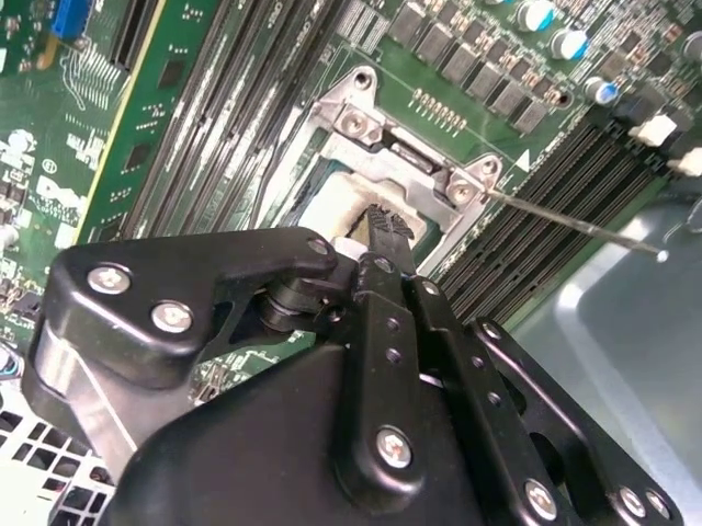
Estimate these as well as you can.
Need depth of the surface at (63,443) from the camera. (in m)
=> About 0.245 meters from the camera.
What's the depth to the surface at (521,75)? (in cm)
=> Roughly 14.3 centimeters from the viewpoint.
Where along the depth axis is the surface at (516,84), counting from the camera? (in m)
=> I'd estimate 0.139 meters.
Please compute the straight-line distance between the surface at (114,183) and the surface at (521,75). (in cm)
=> Somewhere around 13.7 centimeters.
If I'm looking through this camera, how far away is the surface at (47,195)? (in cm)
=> It's roughly 16.7 centimeters from the lens.
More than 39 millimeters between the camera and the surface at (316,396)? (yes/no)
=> yes
